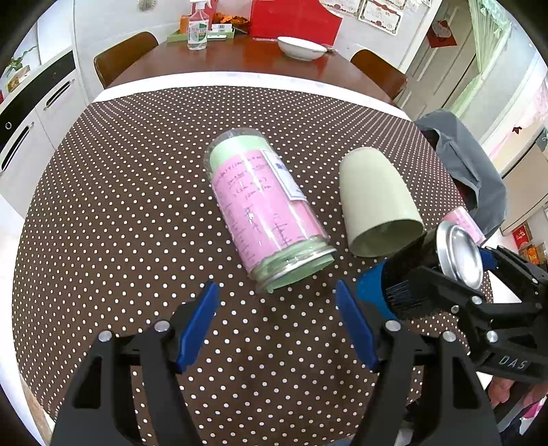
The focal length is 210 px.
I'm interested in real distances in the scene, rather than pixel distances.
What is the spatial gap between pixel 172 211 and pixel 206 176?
54 millimetres

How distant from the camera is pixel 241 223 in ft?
0.469

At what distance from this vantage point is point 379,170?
0.180 metres

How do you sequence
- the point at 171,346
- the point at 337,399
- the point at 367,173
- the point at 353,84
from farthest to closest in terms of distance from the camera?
1. the point at 353,84
2. the point at 367,173
3. the point at 337,399
4. the point at 171,346

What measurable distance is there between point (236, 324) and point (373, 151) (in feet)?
0.704

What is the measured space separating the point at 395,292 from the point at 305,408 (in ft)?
0.393

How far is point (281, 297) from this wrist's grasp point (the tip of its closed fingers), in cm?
4.9

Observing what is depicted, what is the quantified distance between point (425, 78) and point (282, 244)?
7.975 feet

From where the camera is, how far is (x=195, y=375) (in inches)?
5.00

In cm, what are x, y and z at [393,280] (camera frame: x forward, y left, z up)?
(13.5, -8.7, -3.7)

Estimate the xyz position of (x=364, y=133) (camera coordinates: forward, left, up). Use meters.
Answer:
(0.323, -0.158, 0.171)

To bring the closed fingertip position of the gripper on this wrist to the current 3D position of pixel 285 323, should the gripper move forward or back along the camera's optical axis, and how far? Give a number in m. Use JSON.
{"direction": "forward", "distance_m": 0.032}

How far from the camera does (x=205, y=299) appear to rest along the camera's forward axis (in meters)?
0.095

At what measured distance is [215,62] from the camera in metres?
0.392

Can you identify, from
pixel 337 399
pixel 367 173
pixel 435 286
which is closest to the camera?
pixel 435 286

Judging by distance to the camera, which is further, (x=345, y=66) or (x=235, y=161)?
(x=345, y=66)

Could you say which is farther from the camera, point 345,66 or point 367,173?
point 345,66

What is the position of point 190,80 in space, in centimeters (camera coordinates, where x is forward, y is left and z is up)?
(32.3, 17.2, 30.4)

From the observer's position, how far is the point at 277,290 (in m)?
0.175

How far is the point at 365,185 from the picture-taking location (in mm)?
178

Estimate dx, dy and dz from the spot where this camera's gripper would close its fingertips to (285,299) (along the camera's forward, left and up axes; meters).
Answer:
(0.042, -0.009, -0.024)

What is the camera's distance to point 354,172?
0.195 metres

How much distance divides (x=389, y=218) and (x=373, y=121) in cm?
31.9

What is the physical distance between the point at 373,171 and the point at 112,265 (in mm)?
262

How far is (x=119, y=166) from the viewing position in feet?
0.658

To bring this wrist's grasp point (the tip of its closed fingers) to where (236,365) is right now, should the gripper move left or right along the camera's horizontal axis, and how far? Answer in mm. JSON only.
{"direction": "left", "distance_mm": 30}

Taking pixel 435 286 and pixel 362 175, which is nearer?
pixel 435 286
